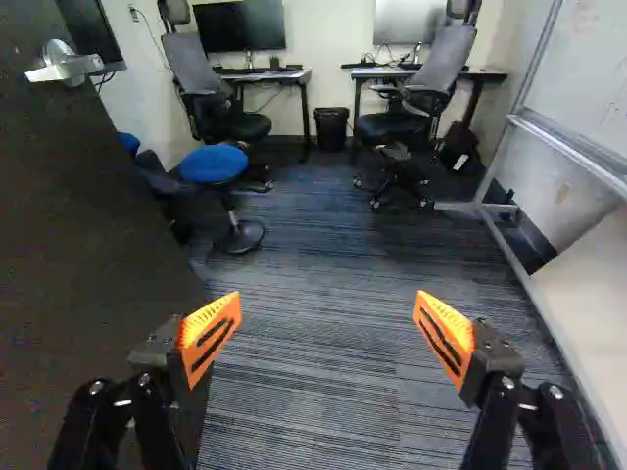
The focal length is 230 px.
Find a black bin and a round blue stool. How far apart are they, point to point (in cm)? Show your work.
Black bin: pixel (331, 119), depth ≈ 239.3 cm
Round blue stool: pixel (212, 165), depth ≈ 109.8 cm
Offset across the image ≈ 110.2 cm
Depth offset = 239.3 − 109.8 = 129.5 cm
Total distance = √(offset across the image² + depth offset²) = √(110.2² + 129.5²) = 170.0 cm
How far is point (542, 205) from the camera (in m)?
1.35
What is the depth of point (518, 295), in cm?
113.4
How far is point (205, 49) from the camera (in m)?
2.16
